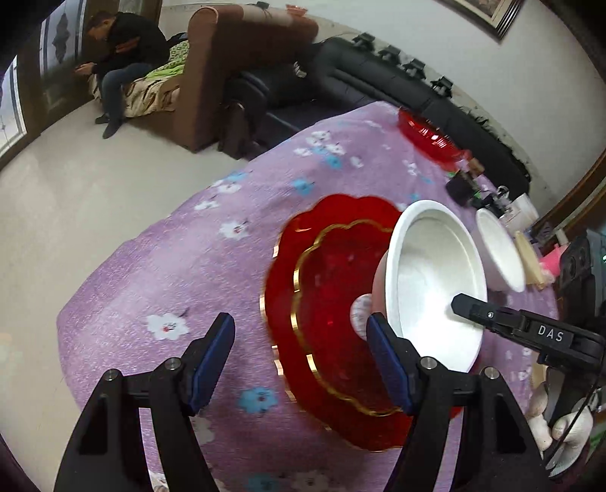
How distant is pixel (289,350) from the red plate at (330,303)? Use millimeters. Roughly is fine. 68
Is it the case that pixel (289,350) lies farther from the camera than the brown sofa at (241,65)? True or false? False
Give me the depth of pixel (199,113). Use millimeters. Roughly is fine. 1013
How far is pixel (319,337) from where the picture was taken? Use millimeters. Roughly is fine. 155
